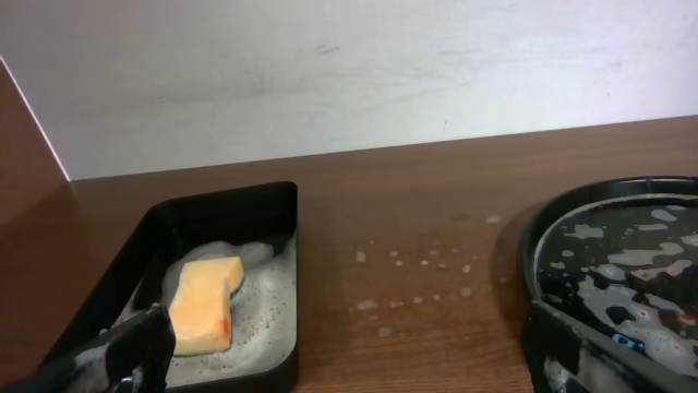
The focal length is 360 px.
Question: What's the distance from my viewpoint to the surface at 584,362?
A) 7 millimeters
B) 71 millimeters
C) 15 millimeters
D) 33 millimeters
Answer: B) 71 millimeters

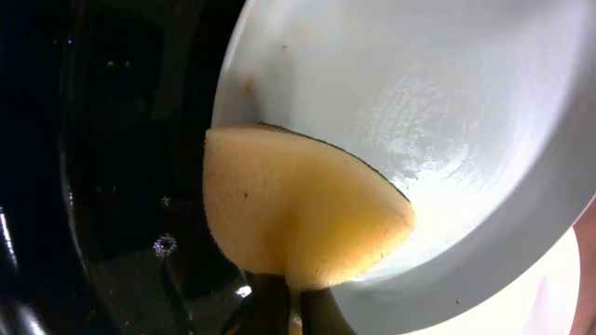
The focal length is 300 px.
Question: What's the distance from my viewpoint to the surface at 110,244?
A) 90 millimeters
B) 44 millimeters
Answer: A) 90 millimeters

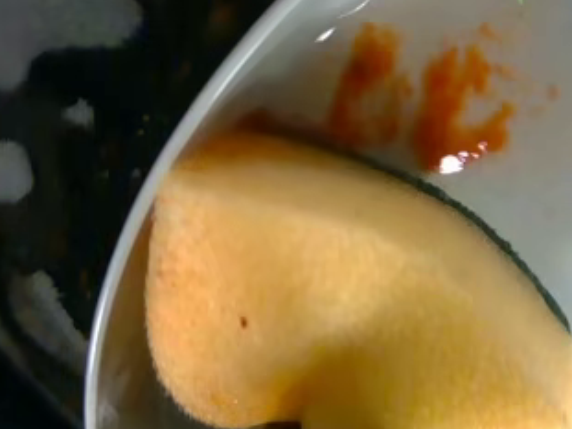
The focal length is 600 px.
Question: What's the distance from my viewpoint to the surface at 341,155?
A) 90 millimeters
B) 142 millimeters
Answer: A) 90 millimeters

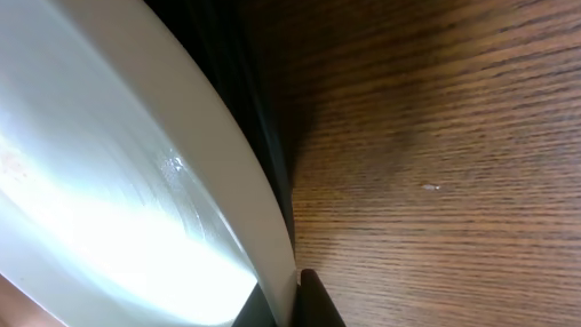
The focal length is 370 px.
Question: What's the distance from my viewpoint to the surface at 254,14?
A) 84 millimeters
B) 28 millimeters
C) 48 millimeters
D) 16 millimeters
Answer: A) 84 millimeters

